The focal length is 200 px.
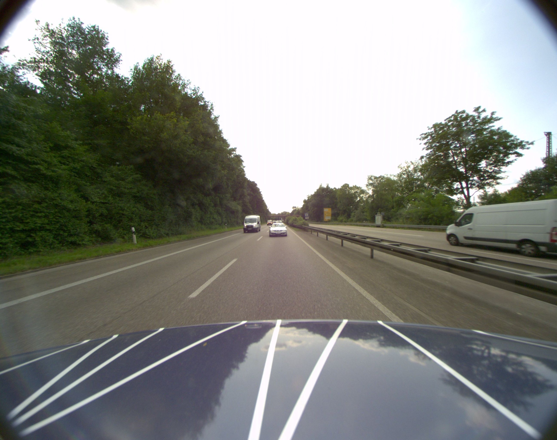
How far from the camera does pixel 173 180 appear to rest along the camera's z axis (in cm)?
2366

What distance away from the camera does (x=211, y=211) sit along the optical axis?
34.1 metres

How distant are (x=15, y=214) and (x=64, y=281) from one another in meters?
5.14

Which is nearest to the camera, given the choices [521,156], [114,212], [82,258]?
[82,258]

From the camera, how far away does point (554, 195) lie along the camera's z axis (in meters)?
26.4

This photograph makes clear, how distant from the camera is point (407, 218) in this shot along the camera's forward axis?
34.5 m

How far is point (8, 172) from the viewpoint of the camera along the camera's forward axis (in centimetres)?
829

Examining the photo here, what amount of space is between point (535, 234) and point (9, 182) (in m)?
22.6

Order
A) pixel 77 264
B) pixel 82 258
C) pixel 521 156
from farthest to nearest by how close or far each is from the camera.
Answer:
1. pixel 521 156
2. pixel 82 258
3. pixel 77 264

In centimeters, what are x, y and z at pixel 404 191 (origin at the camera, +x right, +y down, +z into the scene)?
(3320, -808, 5177)

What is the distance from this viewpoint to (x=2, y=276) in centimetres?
611

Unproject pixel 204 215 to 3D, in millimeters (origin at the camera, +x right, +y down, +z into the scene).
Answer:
(-11960, -996, 31073)

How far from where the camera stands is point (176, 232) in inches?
810

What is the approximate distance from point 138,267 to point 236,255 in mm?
3996

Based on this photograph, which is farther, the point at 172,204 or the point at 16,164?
the point at 172,204

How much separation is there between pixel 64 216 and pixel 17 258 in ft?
8.11

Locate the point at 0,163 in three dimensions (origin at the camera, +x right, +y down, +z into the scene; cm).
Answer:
(-1296, -271, 909)

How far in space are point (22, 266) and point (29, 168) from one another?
5558mm

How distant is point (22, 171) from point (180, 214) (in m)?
14.9

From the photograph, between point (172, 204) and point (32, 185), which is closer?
point (32, 185)

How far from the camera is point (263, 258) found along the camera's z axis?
29.3ft

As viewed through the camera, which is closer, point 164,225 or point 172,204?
point 164,225

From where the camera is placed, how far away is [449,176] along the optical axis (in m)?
20.0
